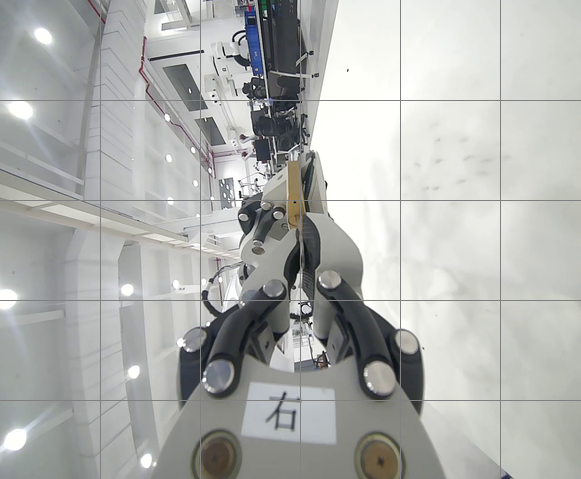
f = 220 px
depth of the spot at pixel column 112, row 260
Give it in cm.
307.2
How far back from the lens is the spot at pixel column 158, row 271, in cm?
413.0
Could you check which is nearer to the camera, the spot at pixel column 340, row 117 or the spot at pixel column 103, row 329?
spot at pixel column 340, row 117
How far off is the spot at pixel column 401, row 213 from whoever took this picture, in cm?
25.6
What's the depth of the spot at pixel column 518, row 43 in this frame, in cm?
10.2
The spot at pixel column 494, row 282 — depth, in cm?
15.3
